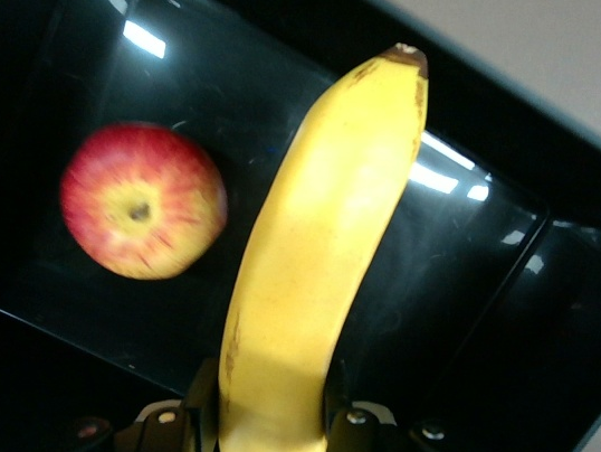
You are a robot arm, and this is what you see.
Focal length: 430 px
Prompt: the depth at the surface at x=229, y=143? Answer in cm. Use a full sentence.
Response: Measured from the camera, the surface at x=229, y=143 is 24.7 cm away.

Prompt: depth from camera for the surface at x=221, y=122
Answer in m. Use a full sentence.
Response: Measured from the camera, the surface at x=221, y=122 is 0.245 m away.

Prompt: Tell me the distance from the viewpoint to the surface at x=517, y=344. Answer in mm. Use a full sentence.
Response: In camera coordinates, the surface at x=517, y=344 has a depth of 238 mm.

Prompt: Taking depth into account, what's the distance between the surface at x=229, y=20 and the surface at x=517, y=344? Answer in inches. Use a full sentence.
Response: The surface at x=229, y=20 and the surface at x=517, y=344 sit about 9.3 in from each other.

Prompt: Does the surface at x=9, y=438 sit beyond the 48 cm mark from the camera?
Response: No

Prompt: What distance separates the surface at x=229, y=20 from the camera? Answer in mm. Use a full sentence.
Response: In this image, the depth of the surface at x=229, y=20 is roughly 235 mm.

